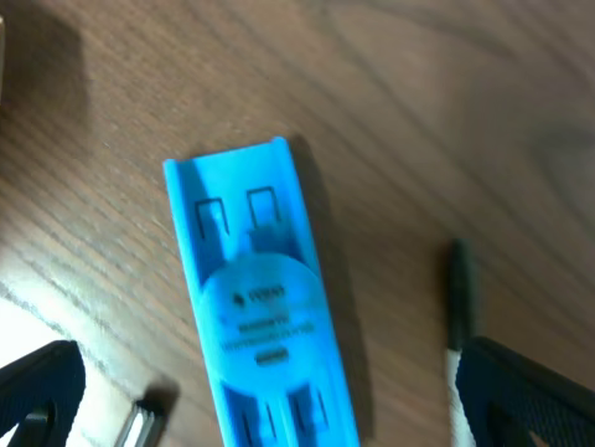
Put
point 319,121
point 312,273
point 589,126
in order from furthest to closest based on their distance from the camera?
point 589,126, point 319,121, point 312,273

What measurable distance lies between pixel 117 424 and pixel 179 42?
0.560 ft

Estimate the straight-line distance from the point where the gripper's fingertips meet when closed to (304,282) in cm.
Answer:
6.4

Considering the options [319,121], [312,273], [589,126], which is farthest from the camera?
[589,126]

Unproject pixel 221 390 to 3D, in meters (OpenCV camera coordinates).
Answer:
(-0.030, 0.064, 0.153)

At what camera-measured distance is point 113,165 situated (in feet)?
0.561

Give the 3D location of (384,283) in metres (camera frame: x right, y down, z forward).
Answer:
(0.039, 0.027, 0.188)

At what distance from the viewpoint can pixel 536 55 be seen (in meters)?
0.204

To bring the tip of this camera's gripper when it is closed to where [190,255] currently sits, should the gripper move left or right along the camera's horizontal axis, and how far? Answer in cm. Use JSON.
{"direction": "left", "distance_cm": 3.4}

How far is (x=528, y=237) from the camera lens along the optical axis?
0.200 meters

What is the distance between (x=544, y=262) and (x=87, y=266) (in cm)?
21.1

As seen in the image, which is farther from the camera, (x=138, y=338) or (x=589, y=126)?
(x=589, y=126)

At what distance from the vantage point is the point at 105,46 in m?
0.172

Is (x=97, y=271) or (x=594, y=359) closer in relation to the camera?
(x=97, y=271)

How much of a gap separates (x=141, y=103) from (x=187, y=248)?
71mm

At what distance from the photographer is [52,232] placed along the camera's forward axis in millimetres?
166

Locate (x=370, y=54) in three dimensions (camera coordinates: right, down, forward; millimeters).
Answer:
(34, -79, 191)

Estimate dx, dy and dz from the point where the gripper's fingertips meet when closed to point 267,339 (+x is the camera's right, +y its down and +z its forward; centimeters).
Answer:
(-0.4, 1.0, 5.8)

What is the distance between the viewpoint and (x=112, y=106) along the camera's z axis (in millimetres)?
172

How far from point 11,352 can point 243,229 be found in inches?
4.48

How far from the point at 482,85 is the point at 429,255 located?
0.282 ft

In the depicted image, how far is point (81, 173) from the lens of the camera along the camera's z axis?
0.553ft

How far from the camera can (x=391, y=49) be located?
19.3 cm

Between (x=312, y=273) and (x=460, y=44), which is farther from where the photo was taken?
(x=460, y=44)

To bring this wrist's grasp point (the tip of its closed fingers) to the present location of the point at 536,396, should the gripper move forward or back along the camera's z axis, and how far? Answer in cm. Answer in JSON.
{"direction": "back", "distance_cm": 2.3}

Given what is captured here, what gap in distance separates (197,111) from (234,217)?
0.055m

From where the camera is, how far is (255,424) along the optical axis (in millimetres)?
158
